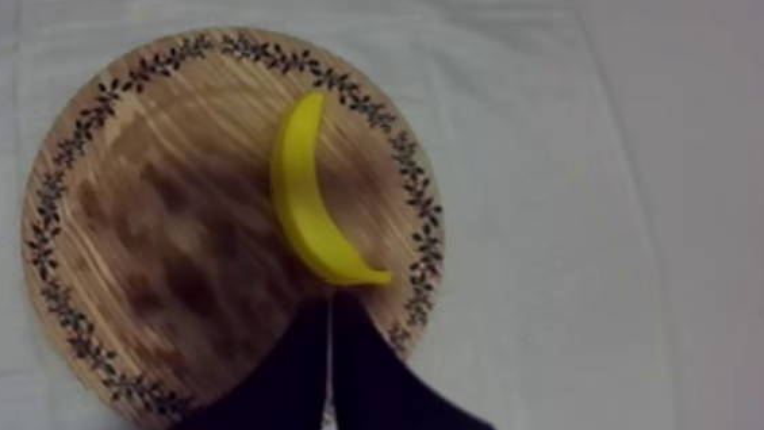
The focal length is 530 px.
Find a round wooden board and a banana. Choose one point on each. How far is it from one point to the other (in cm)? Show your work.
Round wooden board: at (171, 284), depth ≈ 33.9 cm
Banana: at (325, 250), depth ≈ 34.3 cm
Gap in the image plane ≈ 10.8 cm
Depth gap = 34.3 - 33.9 = 0.4 cm
Straight-line distance = √(gap in the image plane² + depth gap²) = √(10.8² + 0.4²) = 10.8 cm
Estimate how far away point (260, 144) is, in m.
0.377
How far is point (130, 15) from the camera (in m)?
0.368
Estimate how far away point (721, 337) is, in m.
0.396
